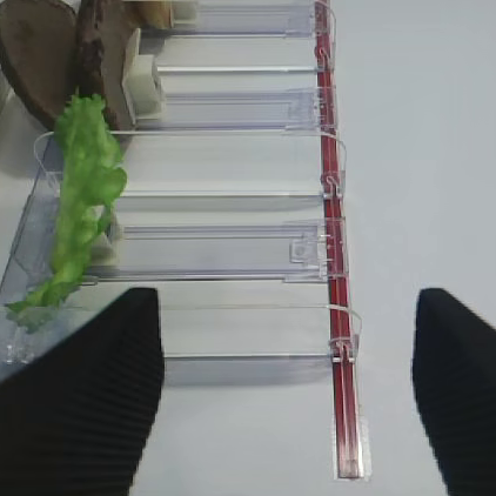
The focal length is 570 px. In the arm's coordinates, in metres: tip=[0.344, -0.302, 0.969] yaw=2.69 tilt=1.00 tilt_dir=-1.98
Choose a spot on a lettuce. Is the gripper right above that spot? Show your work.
Lettuce: at (94, 180)
Spot straight below the gripper: (308, 474)
Gap right in the picture ≈ -0.088 m
Gap up in the picture ≈ 0.099 m
Picture right, in the arm's axes = (cos(yaw), sin(yaw)) = (cos(2.69), sin(2.69)) = (-0.900, 0.436)
Picture up, in the arm's axes = (-sin(yaw), cos(yaw)) = (-0.436, -0.900)
Move = gap right × picture right + gap up × picture up = -0.088 × (-0.900, 0.436) + 0.099 × (-0.436, -0.900) = (0.036, -0.127) m
New position = tip + move = (0.344, -0.302) + (0.036, -0.127) = (0.380, -0.429) m
Length of the move = √(0.036² + (-0.127)²) = 0.132 m
Lined up (within 0.02 m)? 0.132 ≥ 0.02, so no
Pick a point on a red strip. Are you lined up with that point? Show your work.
Red strip: at (344, 387)
Spot straight below the gripper: (308, 474)
Gap right in the picture ≈ 0.018 m
Gap up in the picture ≈ 0.040 m
Picture right, in the arm's axes = (cos(yaw), sin(yaw)) = (cos(2.69), sin(2.69)) = (-0.900, 0.436)
Picture up, in the arm's axes = (-sin(yaw), cos(yaw)) = (-0.436, -0.900)
Move = gap right × picture right + gap up × picture up = 0.018 × (-0.900, 0.436) + 0.040 × (-0.436, -0.900) = (-0.034, -0.028) m
New position = tip + move = (0.344, -0.302) + (-0.034, -0.028) = (0.310, -0.330) m
Length of the move = √((-0.034)² + (-0.028)²) = 0.044 m
Lined up (within 0.02 m)? 0.044 ≥ 0.02, so no
